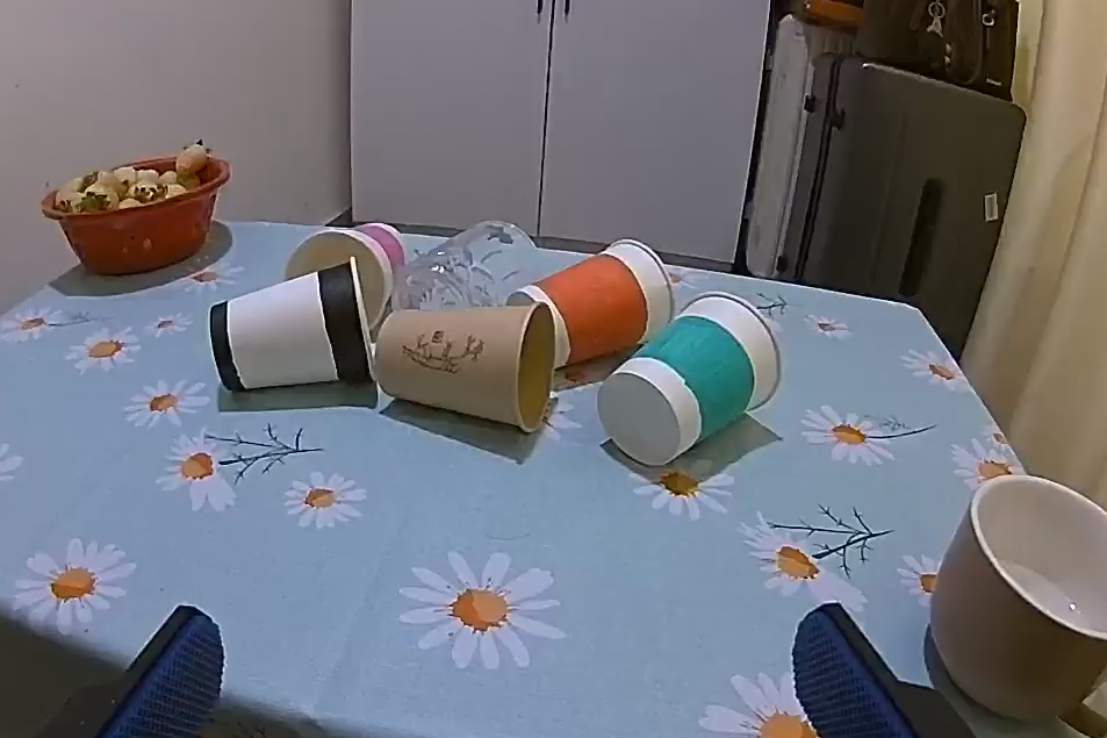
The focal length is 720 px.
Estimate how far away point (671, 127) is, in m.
1.56
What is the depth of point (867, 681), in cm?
8.6
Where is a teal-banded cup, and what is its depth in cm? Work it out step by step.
Location: (707, 367)
Edge pixels: (653, 338), (728, 423)
Span in the image = sqrt((728 - 653)^2 + (423 - 338)^2) = 113 px
Actual span: about 6.0 cm
Depth = focal length * actual span / span in the image = 720 * 6.0 / 113 = 38.2 cm
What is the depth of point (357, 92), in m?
1.65
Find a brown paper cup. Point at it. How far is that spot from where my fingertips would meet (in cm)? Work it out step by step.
Where the fingertips would meet: at (508, 616), depth: about 12.9 cm
Brown paper cup: at (482, 363), depth: about 36.3 cm
Ahead = object depth - fingertip depth = 36.3 - 12.9 = 23.4 cm
Right of the fingertips: about -1.1 cm
Down from the fingertips: about -6.5 cm
Straight-line distance = sqrt(ahead^2 + right^2 + down^2) = sqrt(23.4^2 + (-1.1)^2 + (-6.5)^2) = 24.3 cm
